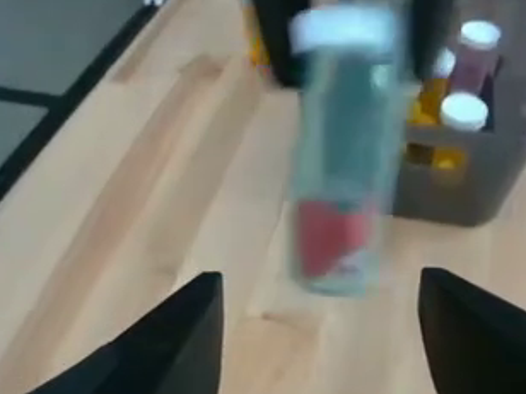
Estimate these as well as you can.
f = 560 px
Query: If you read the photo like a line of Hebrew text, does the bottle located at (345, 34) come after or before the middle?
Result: Before.
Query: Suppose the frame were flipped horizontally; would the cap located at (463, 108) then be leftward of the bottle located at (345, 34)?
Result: Yes.
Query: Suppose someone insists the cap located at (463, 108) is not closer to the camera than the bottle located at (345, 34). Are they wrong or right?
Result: Right.
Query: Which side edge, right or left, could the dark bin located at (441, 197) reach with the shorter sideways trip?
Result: Right.
